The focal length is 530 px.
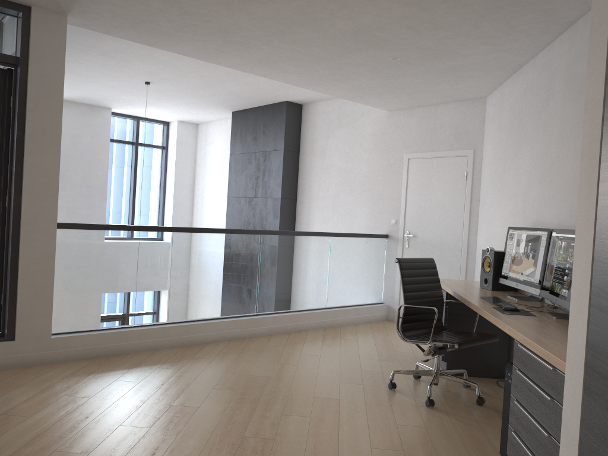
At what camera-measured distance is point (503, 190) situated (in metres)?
5.00

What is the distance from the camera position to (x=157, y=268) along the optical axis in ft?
15.6

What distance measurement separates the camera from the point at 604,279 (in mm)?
1808

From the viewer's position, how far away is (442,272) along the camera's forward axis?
20.2 feet

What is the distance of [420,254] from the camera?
6407 millimetres

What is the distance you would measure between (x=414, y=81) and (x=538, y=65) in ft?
4.34

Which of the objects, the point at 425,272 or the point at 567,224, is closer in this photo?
the point at 567,224

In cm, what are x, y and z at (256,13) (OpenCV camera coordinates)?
(-34, -154, 379)

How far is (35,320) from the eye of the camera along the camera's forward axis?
4028 mm

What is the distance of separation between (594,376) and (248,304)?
394 cm

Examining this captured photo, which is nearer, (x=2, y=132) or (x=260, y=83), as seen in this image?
(x=2, y=132)

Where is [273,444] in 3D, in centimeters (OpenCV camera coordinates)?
(-17, 119, 290)

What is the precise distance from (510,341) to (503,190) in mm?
1406

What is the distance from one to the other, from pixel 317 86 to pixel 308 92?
5.19 feet

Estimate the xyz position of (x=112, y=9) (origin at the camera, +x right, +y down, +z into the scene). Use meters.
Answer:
(-1.41, -1.61, 3.87)

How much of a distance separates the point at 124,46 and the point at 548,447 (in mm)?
5454

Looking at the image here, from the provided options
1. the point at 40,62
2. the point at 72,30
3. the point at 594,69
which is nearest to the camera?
the point at 594,69

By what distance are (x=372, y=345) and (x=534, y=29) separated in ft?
10.5

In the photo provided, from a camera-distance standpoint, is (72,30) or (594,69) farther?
(72,30)

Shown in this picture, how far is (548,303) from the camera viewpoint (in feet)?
12.3

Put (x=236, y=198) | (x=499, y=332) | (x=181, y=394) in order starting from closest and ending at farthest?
(x=181, y=394) → (x=499, y=332) → (x=236, y=198)

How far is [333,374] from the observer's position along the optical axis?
4261mm

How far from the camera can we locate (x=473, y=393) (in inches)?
158
